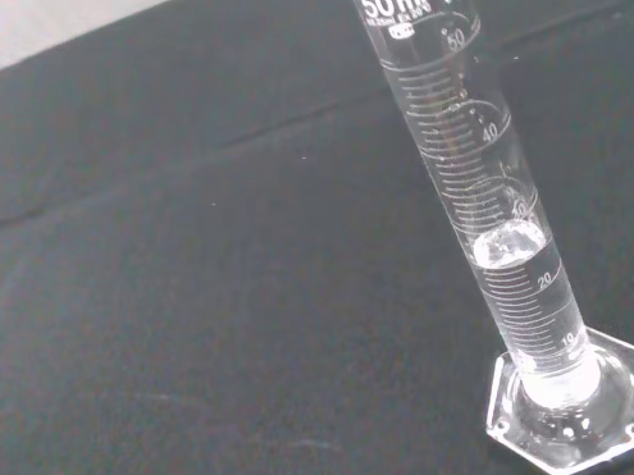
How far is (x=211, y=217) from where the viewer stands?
18.57 inches

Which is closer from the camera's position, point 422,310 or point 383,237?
point 422,310

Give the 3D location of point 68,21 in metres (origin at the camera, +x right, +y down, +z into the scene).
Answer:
(-0.328, -0.287, 1.046)

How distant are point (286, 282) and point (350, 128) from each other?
12.6 centimetres

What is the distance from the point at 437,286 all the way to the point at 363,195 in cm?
9.1

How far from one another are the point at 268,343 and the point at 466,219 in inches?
6.86

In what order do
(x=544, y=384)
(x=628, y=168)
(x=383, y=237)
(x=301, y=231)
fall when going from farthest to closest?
(x=301, y=231) → (x=383, y=237) → (x=628, y=168) → (x=544, y=384)

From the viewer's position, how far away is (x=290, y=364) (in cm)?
35.3

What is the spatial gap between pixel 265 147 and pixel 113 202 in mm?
116

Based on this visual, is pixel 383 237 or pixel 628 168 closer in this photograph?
pixel 628 168

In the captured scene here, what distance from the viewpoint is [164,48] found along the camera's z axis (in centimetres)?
71.7

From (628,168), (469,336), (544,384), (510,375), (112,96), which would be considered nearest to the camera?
(544,384)

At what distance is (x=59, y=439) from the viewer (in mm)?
385

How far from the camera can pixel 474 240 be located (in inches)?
8.74

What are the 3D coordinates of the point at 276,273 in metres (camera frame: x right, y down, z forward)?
(-0.021, 0.019, 0.405)

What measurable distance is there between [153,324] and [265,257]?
6.9 cm

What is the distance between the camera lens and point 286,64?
0.58 m

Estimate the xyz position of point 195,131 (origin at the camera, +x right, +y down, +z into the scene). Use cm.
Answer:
(-8.8, -7.7, 56.6)

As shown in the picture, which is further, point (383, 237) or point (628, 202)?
point (383, 237)

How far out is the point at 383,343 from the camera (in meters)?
0.34

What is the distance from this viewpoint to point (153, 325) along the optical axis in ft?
1.37

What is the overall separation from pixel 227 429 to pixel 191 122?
296 mm

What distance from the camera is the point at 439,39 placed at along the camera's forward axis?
0.18 m
